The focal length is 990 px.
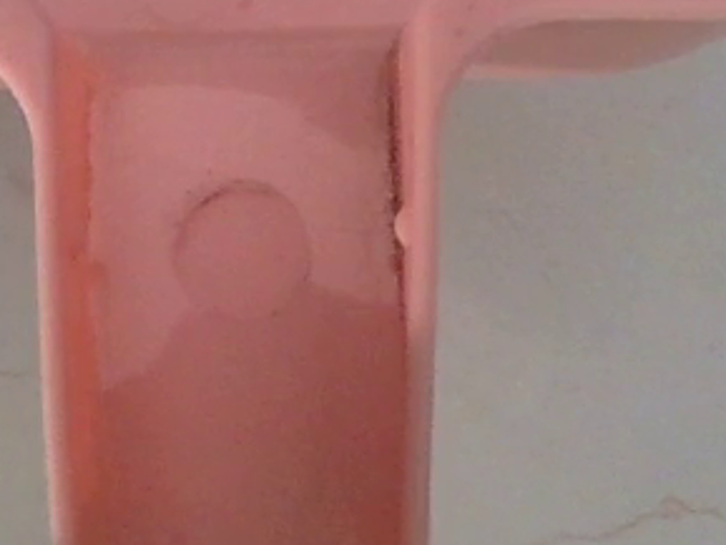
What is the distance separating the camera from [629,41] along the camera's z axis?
7.5cm

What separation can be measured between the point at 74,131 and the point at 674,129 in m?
0.14

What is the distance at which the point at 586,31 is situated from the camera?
0.07 m

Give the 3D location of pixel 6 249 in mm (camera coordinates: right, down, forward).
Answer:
(-52, -3, 140)

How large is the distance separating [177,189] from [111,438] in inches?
0.71

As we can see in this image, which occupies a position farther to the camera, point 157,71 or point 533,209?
point 533,209

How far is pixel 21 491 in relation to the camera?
13.9 centimetres

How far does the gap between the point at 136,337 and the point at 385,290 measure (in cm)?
1.8

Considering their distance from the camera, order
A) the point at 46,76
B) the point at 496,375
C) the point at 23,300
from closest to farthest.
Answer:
the point at 46,76
the point at 23,300
the point at 496,375

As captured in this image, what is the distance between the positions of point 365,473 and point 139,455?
0.02 meters

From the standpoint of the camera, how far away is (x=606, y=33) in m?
0.07

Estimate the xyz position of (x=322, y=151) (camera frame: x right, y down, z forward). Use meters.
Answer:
(-0.003, -0.009, 0.070)

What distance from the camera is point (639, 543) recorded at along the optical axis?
0.17m

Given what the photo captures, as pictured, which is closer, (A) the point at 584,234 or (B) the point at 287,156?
(B) the point at 287,156

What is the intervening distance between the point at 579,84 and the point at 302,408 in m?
0.12

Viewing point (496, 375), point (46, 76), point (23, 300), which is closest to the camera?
point (46, 76)

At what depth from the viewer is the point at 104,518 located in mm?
67

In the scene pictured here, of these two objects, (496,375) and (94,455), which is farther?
(496,375)

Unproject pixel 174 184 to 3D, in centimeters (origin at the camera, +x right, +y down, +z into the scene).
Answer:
(-1.3, -0.6, 6.9)

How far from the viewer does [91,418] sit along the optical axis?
67mm

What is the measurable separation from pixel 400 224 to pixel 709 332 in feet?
0.41

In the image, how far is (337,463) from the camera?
69mm

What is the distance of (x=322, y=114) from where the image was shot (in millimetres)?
71
